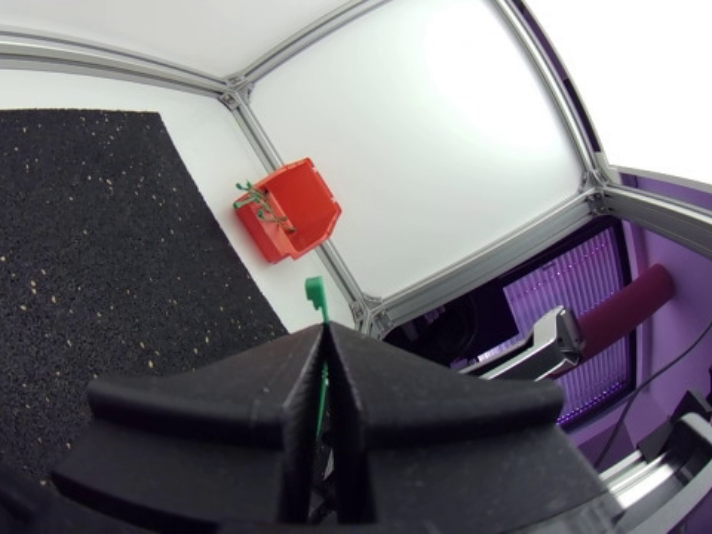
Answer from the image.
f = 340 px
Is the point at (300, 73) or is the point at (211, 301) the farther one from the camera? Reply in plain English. The point at (300, 73), it's more distant.
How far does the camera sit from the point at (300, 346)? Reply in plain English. Its depth is about 0.078 m.
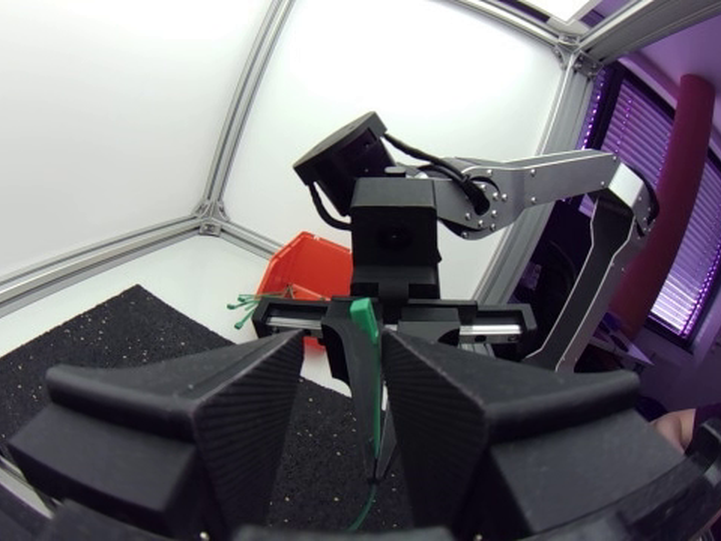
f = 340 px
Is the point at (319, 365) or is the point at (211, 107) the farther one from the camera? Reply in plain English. The point at (211, 107), it's more distant.
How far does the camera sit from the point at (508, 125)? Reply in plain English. Its depth is about 0.670 m.
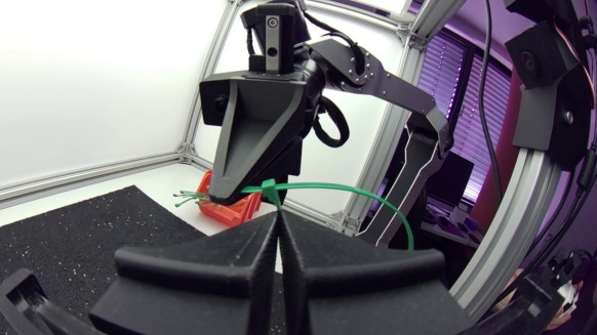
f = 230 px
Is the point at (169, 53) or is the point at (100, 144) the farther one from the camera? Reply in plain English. The point at (169, 53), it's more distant.
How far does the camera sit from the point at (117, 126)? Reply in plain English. Its depth is about 0.543 m.
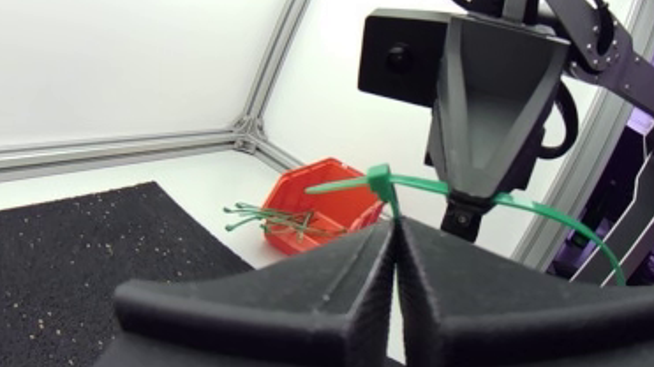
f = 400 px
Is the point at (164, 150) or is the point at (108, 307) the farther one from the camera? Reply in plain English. The point at (164, 150), it's more distant.
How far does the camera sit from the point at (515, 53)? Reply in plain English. Its depth is about 0.134 m.
